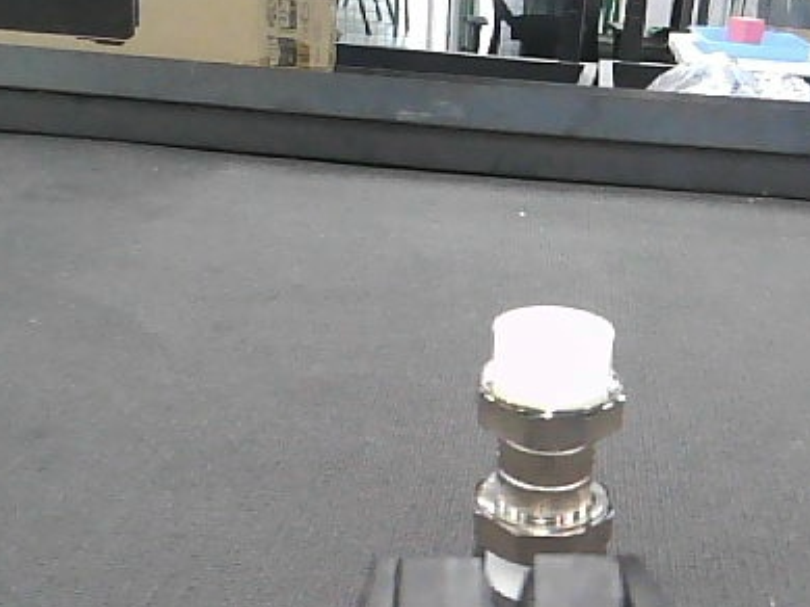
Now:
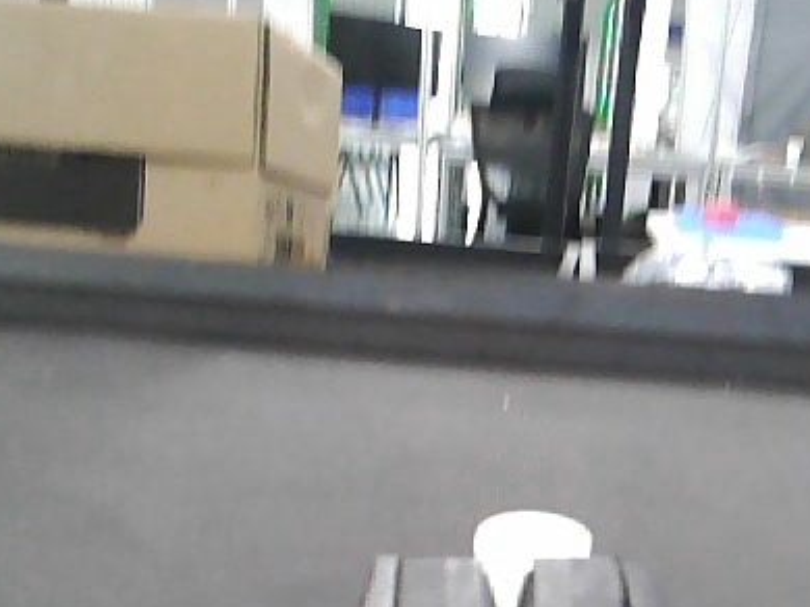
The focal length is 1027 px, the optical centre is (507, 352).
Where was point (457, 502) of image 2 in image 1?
[473, 305]
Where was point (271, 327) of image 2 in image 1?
[277, 136]
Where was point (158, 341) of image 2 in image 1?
[162, 150]
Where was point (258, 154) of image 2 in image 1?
out of view
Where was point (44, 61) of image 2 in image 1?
out of view
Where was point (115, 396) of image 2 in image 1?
[119, 202]
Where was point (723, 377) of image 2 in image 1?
[747, 189]
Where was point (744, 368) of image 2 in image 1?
[769, 181]
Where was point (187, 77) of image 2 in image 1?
out of view
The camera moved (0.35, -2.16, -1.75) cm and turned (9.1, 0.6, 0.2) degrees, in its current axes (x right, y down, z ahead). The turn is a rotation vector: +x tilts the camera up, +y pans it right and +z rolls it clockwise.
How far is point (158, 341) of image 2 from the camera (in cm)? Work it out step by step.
Same point in image 1: (162, 150)
Lens distortion: small
Without the rotation = (162, 150) rotated by (-9.1, -0.6, -0.2) degrees = (156, 316)
Disparity in y = 316 - 341 = -25 px
Pixels from centre = 316 - 352 = -36 px
Depth = (focal length × move down - pixels from centre × move ahead) / disparity = (1027 × (-2.16) - (-36) × (-1.75)) / (-25) = (-2218.32 - 63) / (-25) = -2281.32 / (-25) = 91.3 cm
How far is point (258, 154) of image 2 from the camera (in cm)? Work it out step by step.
Same point in image 1: out of view, so can't triangulate
Depth ≈ 92.5 cm
